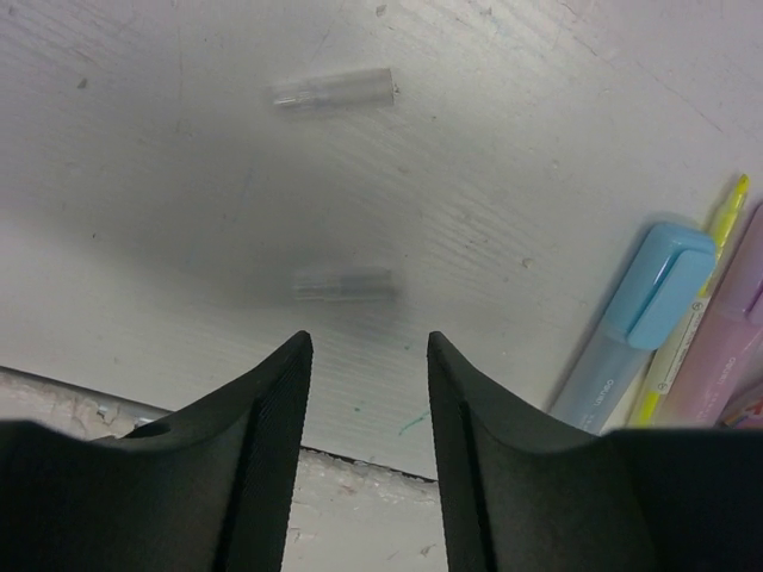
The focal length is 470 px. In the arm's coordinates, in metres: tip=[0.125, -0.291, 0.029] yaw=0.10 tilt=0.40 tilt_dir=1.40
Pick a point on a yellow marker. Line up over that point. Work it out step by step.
Yellow marker: pixel (669, 358)
Spot straight below the gripper: (357, 324)
Gap right in the picture ≈ 0.129 m
Gap up in the picture ≈ -0.021 m
Picture right, in the arm's axes = (cos(yaw), sin(yaw)) = (cos(0.10), sin(0.10)) = (0.995, 0.100)
Picture up, in the arm's axes = (-sin(yaw), cos(yaw)) = (-0.100, 0.995)
Move = gap right × picture right + gap up × picture up = 0.129 × (0.995, 0.100) + (-0.021) × (-0.100, 0.995) = (0.130, -0.008) m
New position = tip + move = (0.125, -0.291) + (0.130, -0.008) = (0.255, -0.299) m
Length of the move = √(0.130² + (-0.008)²) = 0.130 m
Already lined up (within 0.02 m)? 0.130 ≥ 0.02, so no
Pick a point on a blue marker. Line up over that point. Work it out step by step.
Blue marker: pixel (674, 262)
Spot straight below the gripper: (357, 324)
Gap right in the picture ≈ 0.107 m
Gap up in the picture ≈ 0.027 m
Picture right, in the arm's axes = (cos(yaw), sin(yaw)) = (cos(0.10), sin(0.10)) = (0.995, 0.100)
Picture up, in the arm's axes = (-sin(yaw), cos(yaw)) = (-0.100, 0.995)
Move = gap right × picture right + gap up × picture up = 0.107 × (0.995, 0.100) + 0.027 × (-0.100, 0.995) = (0.104, 0.038) m
New position = tip + move = (0.125, -0.291) + (0.104, 0.038) = (0.229, -0.253) m
Length of the move = √(0.104² + 0.038²) = 0.111 m
Already lined up (within 0.02 m)? 0.111 ≥ 0.02, so no
